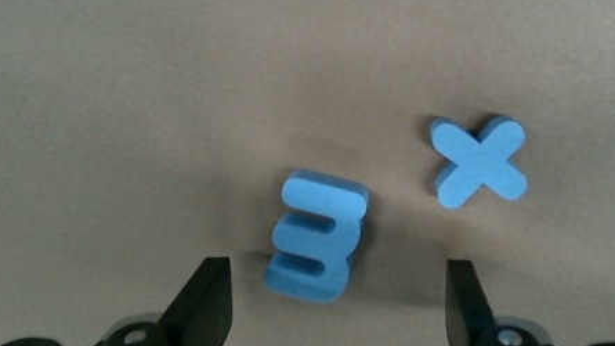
How should the jaws travel relative to themselves to get to the blue cross-shaped letter, in mm? 40 millimeters to the right / 48 millimeters up / 19 millimeters back
